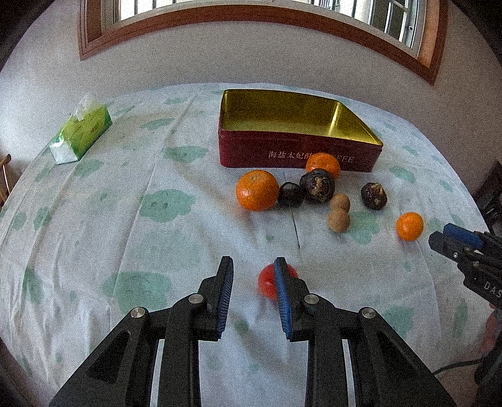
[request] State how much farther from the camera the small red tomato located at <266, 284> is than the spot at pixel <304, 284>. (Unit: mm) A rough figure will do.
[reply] 40 millimeters
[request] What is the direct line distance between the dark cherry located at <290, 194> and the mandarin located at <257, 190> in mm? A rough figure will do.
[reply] 37 millimeters
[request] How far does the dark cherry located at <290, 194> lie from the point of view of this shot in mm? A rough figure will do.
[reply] 190 millimeters
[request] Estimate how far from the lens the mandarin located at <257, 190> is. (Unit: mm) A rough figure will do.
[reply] 174 millimeters
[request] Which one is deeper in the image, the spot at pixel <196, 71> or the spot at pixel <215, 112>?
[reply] the spot at pixel <196, 71>
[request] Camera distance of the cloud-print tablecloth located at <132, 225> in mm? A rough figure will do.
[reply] 175 millimeters
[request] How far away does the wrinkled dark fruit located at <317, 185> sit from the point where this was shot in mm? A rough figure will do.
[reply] 188 millimeters
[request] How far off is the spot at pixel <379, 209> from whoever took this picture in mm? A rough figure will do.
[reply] 211 millimeters
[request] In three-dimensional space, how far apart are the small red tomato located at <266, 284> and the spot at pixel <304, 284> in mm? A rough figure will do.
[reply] 46 millimeters
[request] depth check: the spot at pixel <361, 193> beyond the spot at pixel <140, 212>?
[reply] yes
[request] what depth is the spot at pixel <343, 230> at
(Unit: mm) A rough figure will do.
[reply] 175 millimeters
